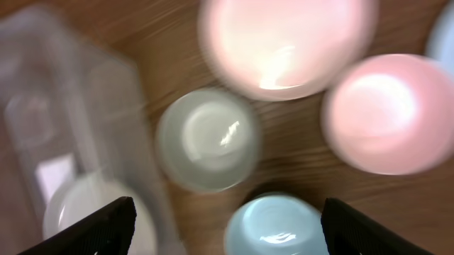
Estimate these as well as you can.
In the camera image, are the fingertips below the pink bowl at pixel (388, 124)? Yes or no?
Yes.
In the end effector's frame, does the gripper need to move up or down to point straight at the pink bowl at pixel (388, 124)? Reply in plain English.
In gripper coordinates, the vertical direction toward the pink bowl at pixel (388, 124) is down.
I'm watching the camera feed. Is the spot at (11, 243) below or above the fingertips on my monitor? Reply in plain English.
In the frame, the spot at (11, 243) is below the fingertips.
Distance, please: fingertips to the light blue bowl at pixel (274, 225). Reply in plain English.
From the fingertips, the distance to the light blue bowl at pixel (274, 225) comes to 23.7 cm.
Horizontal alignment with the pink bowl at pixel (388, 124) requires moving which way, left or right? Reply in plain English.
With the gripper as reference, the pink bowl at pixel (388, 124) sits to the right.
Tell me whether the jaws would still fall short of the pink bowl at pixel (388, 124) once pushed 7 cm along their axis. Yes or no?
Yes
